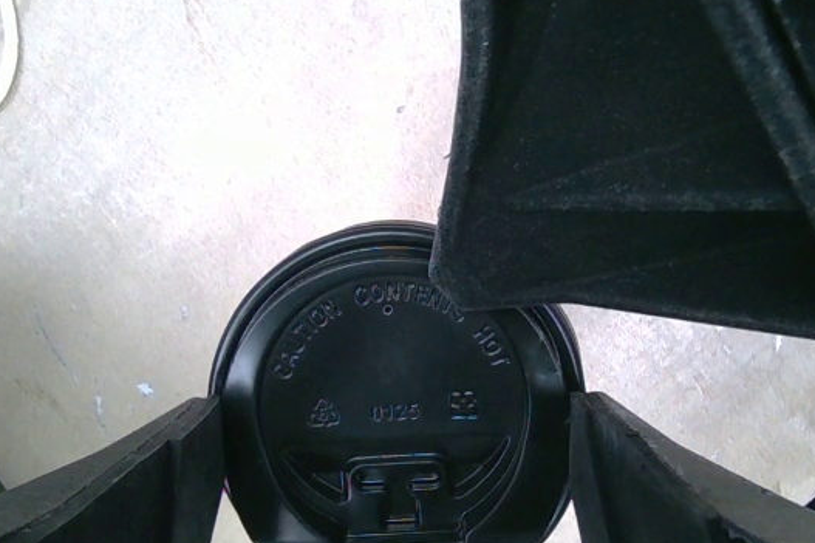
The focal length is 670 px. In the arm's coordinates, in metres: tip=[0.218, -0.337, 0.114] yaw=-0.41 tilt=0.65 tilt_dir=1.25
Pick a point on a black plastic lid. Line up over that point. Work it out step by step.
Black plastic lid: pixel (392, 393)
Where the gripper would land: (402, 407)
Error right in the picture ~ -0.002 m
Error up in the picture ~ 0.005 m
Picture right, in the arm's axes = (cos(yaw), sin(yaw)) = (cos(-0.41), sin(-0.41)) = (0.917, -0.399)
Picture up, in the arm's axes = (-sin(yaw), cos(yaw)) = (0.399, 0.917)
Move = error right * picture right + error up * picture up = -0.002 * (0.917, -0.399) + 0.005 * (0.399, 0.917) = (0.000, 0.005) m
New position = tip + move = (0.218, -0.337) + (0.000, 0.005) = (0.218, -0.332) m
Length of the move = sqrt(0.000**2 + 0.005**2) = 0.005 m
Lined up before the move (within 0.02 m)? 0.005 < 0.02, so yes
